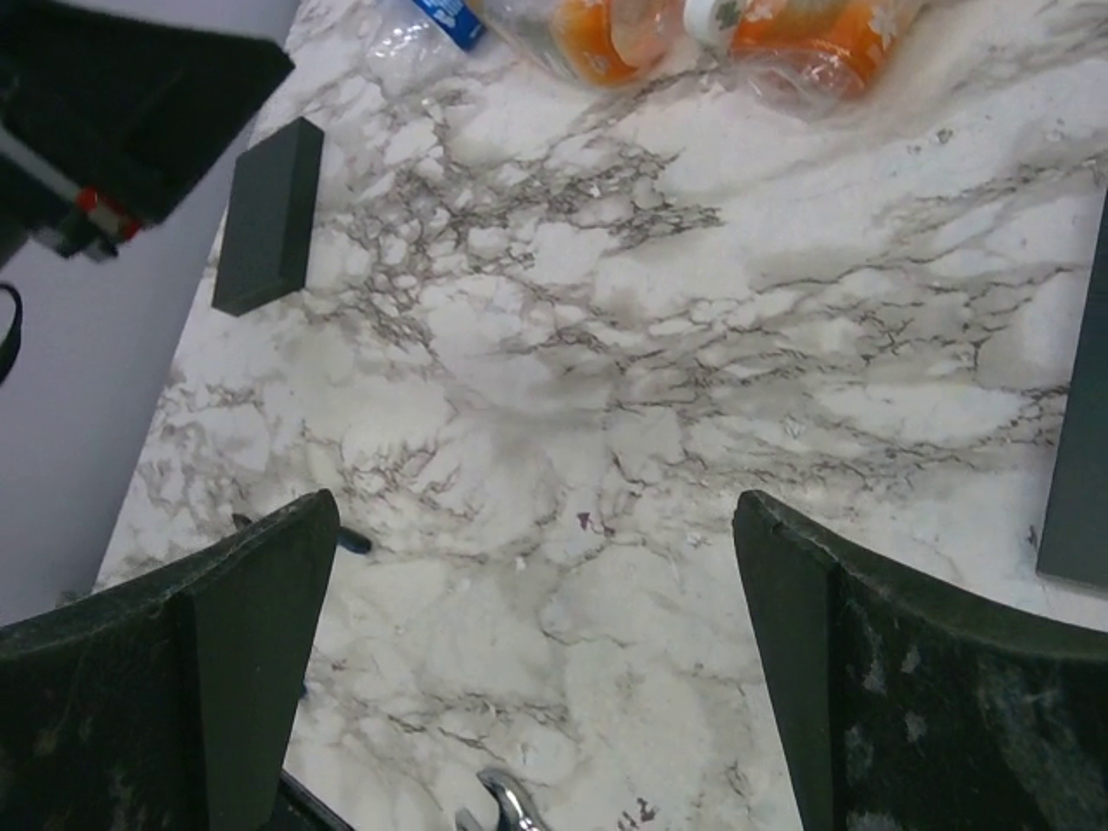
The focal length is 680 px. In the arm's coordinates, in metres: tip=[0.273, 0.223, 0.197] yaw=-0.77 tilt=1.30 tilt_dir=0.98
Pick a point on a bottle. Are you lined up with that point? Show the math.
Bottle: at (591, 42)
Going straight down, the gripper lands at: (784, 590)
Gap right in the picture ≈ -0.048 m
Gap up in the picture ≈ 0.295 m
Picture right, in the arm's axes = (cos(yaw), sin(yaw)) = (cos(-0.77), sin(-0.77)) = (0.718, -0.696)
Picture up, in the arm's axes = (-sin(yaw), cos(yaw)) = (0.696, 0.718)
Move = gap right × picture right + gap up × picture up = -0.048 × (0.718, -0.696) + 0.295 × (0.696, 0.718) = (0.171, 0.245) m
Target = tip + move = (0.273, 0.223) + (0.171, 0.245) = (0.444, 0.468) m
Distance to move = √(0.171² + 0.245²) = 0.299 m
Lined up (within 0.02 m)? 0.299 ≥ 0.02, so no
